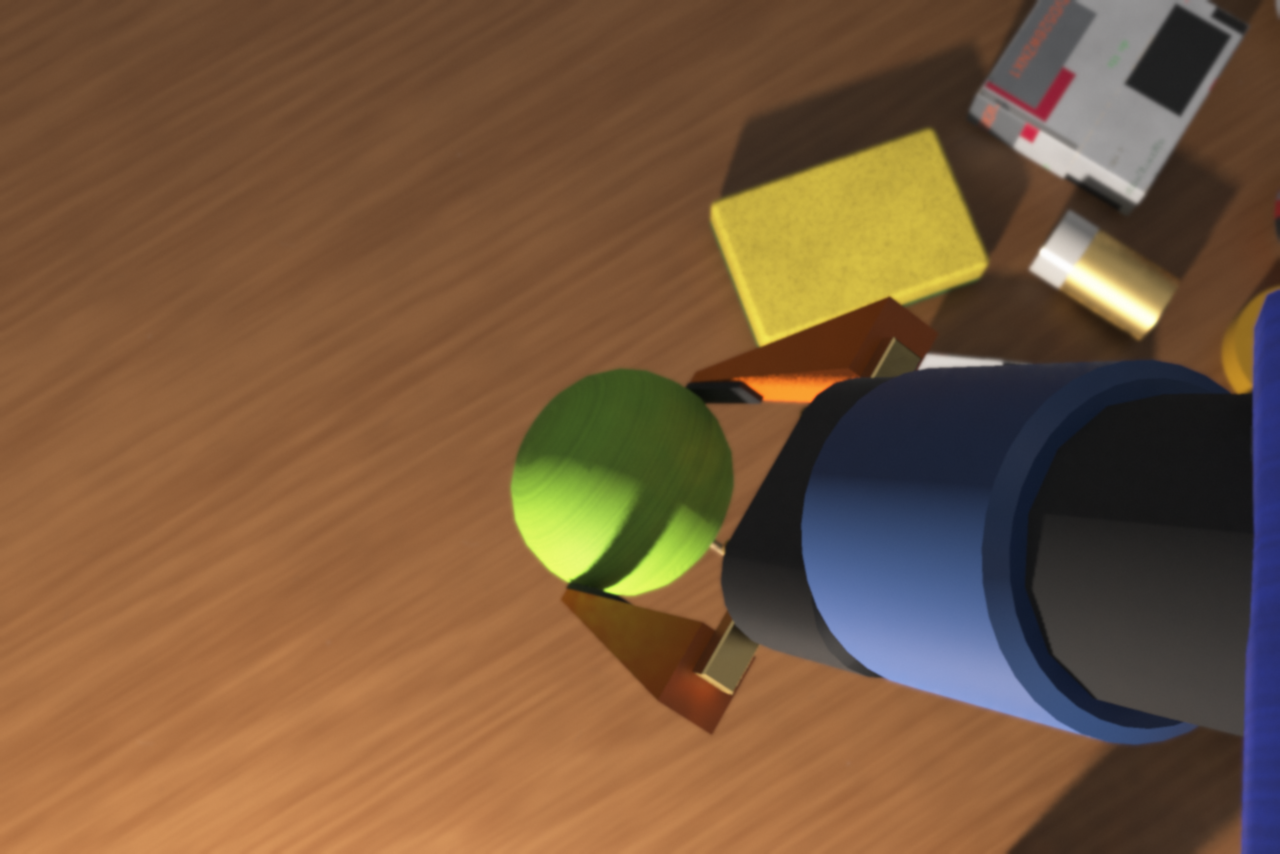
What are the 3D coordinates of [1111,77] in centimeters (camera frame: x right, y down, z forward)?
(22.2, -16.5, 82.9)

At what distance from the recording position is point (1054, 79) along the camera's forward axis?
2.719 feet

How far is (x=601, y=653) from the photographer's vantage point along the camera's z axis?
2.638 feet

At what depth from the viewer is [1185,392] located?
282mm

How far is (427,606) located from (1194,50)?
44.5 cm

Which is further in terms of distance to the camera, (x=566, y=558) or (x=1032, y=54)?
(x=1032, y=54)

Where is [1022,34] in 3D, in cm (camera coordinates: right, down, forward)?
(18.1, -18.6, 83.4)

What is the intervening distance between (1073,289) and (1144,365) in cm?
55.2

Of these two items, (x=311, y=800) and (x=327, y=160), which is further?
(x=327, y=160)

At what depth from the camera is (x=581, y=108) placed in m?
0.861

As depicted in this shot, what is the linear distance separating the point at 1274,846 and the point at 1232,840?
62.3 cm

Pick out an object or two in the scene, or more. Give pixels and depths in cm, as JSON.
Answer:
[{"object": "box", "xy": [1106, 88], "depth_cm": 82.7}]

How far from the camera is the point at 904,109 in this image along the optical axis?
859 mm

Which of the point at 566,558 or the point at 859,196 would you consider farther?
the point at 859,196

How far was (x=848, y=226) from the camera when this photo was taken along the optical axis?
819 millimetres

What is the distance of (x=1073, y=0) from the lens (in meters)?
0.837

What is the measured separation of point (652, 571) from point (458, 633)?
362 mm

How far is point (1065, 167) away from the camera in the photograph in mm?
839
